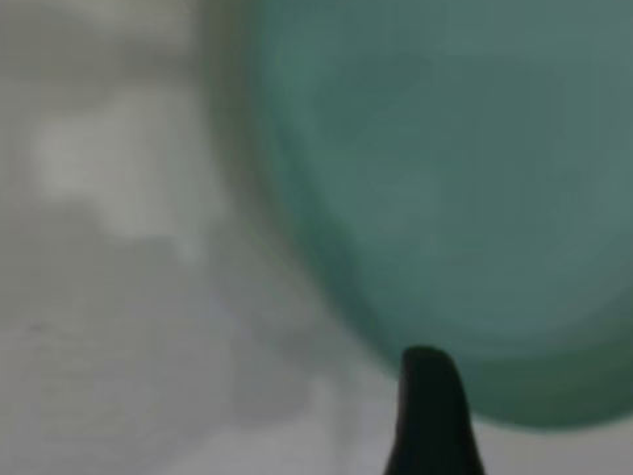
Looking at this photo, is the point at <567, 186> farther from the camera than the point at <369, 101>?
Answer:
Yep
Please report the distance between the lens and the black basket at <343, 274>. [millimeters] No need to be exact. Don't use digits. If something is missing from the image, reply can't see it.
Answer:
can't see it
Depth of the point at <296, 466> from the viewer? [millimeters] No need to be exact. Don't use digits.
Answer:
Two hundred twenty millimetres
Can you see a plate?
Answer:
Yep
